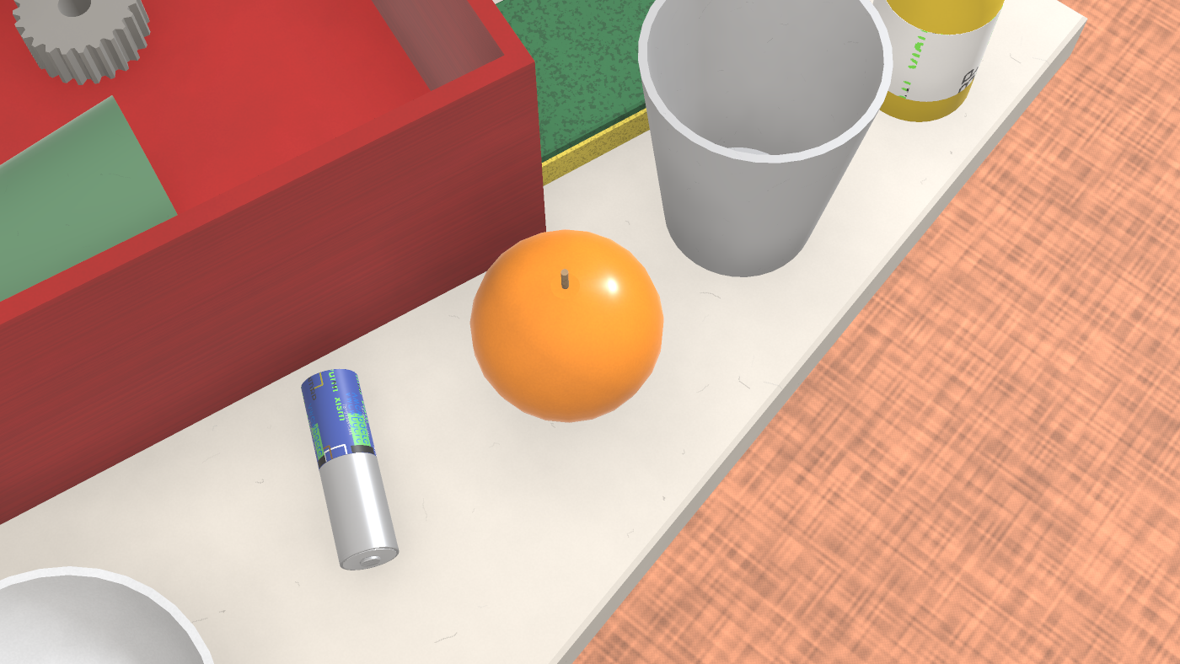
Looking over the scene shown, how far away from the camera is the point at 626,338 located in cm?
51.9

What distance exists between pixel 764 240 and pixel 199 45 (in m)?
0.254

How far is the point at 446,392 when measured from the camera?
0.569 m

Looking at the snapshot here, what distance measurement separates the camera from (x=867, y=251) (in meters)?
0.593

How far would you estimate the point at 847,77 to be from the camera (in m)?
0.539

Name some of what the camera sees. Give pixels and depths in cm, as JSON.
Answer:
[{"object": "battery", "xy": [349, 470], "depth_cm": 53.4}]

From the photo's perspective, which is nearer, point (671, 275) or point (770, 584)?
point (671, 275)

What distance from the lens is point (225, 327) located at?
0.519 m

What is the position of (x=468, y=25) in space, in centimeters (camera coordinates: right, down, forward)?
(-4.1, -10.3, 51.2)

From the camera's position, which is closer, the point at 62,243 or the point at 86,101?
the point at 62,243

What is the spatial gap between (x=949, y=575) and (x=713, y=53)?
0.755 metres

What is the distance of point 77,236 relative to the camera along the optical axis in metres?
0.519

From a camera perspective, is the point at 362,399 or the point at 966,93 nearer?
the point at 362,399

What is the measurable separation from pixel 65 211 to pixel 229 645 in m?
0.160

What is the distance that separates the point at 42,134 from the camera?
0.614 meters

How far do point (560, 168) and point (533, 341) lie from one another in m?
0.110

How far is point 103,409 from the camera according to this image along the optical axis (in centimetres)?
52.0

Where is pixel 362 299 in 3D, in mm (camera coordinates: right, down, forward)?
(-83, -12, 555)
